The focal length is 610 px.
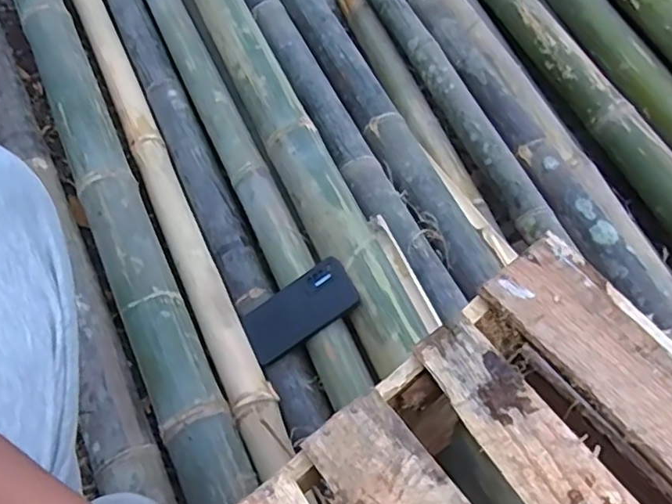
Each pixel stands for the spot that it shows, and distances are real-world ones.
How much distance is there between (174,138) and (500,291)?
2.395 feet

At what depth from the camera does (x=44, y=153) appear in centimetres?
94.6

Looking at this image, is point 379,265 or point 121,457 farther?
point 379,265

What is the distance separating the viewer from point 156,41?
3.580ft

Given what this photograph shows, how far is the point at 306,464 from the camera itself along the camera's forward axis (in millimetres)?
363

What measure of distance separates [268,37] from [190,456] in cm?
72.9

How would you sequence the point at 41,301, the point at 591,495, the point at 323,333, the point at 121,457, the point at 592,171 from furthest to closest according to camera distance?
1. the point at 592,171
2. the point at 323,333
3. the point at 121,457
4. the point at 41,301
5. the point at 591,495

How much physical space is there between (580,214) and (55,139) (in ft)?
2.899

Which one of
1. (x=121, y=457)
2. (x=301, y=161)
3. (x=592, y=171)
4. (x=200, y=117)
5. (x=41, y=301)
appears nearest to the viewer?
(x=41, y=301)

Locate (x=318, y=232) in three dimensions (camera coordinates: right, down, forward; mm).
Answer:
(-24, -26, 819)

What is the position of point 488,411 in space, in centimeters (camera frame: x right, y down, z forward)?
(9.0, 9.4, 36.0)

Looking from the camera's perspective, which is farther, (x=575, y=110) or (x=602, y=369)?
(x=575, y=110)

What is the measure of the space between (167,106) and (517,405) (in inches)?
33.01

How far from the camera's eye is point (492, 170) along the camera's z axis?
1.030 metres

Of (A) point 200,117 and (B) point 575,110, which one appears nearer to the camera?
(A) point 200,117

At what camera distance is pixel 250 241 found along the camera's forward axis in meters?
0.881

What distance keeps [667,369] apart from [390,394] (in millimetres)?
164

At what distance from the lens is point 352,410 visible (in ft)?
1.198

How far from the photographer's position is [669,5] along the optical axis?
114.0 cm

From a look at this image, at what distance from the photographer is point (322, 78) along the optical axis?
1046mm

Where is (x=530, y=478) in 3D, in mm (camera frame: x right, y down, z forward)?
(108, 126, 341)

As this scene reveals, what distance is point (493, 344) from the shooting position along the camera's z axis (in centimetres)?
38.3

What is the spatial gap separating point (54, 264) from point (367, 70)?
0.775 metres
